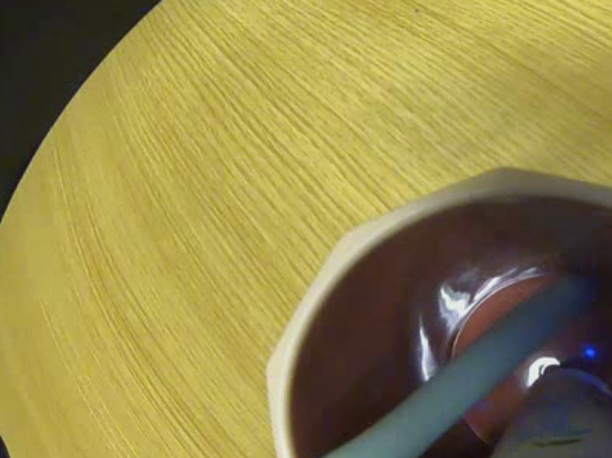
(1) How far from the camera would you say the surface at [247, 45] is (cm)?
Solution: 25.0 cm
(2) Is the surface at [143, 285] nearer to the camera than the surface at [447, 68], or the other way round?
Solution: The surface at [447, 68]
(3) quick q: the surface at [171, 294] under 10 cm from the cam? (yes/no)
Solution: No
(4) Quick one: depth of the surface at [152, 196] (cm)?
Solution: 25.2 cm
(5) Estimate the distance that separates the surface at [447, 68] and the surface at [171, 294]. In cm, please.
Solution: 16.0 cm
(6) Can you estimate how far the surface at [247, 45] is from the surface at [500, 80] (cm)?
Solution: 14.4 cm
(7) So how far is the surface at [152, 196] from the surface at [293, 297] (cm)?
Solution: 11.4 cm
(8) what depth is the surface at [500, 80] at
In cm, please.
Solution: 16.6 cm
